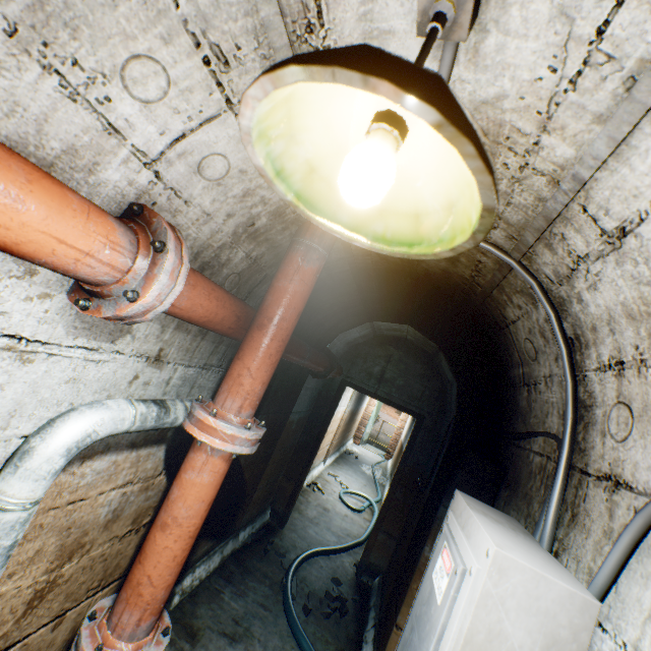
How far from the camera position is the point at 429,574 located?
1164 mm

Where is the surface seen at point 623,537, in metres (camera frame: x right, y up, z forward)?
(0.72, -0.51, 0.78)

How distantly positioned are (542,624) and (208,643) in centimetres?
274

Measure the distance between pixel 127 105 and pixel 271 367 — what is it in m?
1.12

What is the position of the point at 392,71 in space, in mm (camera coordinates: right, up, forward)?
(77, 292, 375)

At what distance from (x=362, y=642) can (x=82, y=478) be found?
3.20 metres

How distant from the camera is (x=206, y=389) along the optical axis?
6.55 feet

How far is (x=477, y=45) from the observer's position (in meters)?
0.78

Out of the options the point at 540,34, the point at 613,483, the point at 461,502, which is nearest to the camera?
the point at 540,34

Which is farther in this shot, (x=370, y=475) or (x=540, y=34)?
(x=370, y=475)

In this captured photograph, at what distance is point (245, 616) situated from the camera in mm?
2814

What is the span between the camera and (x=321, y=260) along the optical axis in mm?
1696

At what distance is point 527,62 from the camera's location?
29.9 inches

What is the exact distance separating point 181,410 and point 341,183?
4.51 feet

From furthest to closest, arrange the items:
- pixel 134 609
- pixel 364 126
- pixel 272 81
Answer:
1. pixel 134 609
2. pixel 364 126
3. pixel 272 81

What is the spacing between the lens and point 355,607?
3557mm

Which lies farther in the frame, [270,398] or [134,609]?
[270,398]

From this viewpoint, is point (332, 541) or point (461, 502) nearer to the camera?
point (461, 502)

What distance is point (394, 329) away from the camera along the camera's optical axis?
4141mm

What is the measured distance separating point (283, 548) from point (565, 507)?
3851mm

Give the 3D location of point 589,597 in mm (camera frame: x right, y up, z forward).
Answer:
(624, -643, 770)

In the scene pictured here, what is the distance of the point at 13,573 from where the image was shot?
1247mm

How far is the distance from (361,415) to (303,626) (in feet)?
33.9
